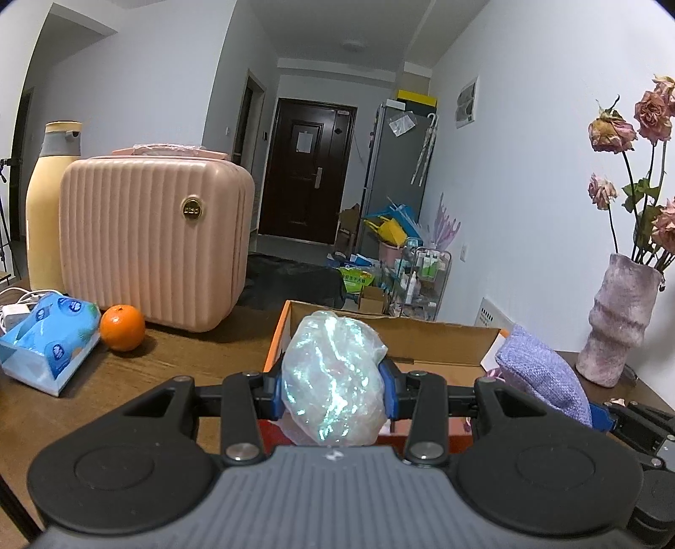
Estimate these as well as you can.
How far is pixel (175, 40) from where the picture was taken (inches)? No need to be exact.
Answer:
77 in
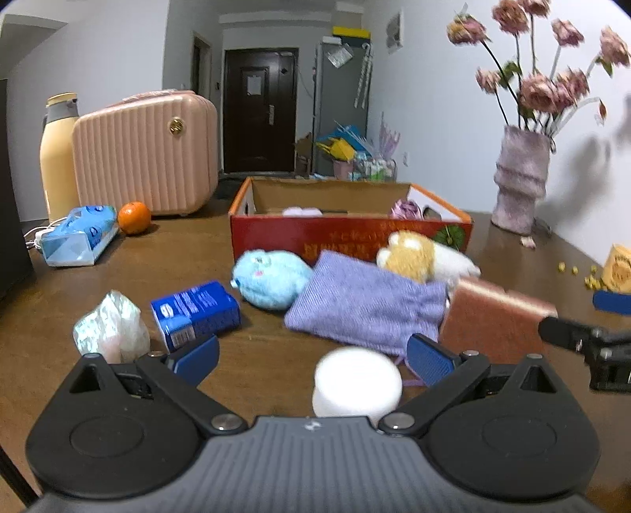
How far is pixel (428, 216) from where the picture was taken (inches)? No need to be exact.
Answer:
20 in
